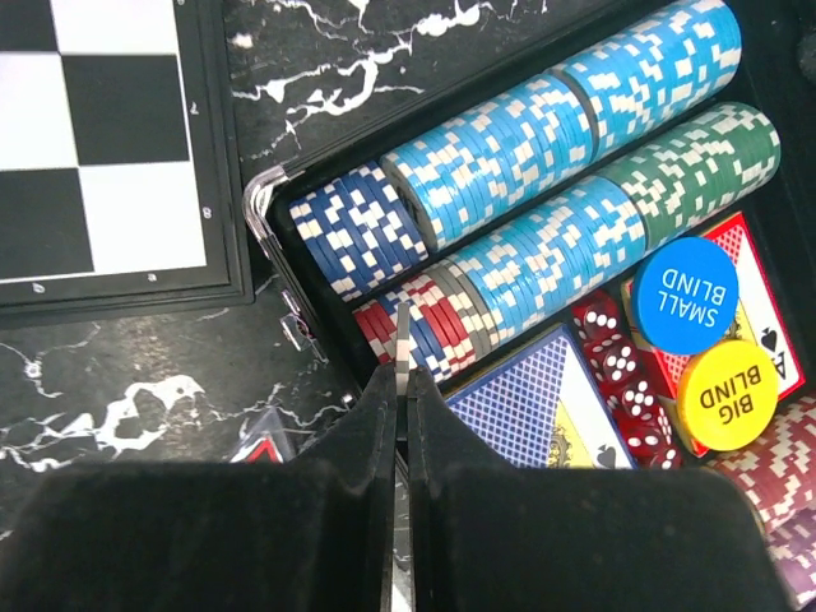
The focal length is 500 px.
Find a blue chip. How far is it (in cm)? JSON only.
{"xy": [686, 286], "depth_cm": 20.7}
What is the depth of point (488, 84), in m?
0.18
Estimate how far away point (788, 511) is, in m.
0.21
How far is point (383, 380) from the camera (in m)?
0.13
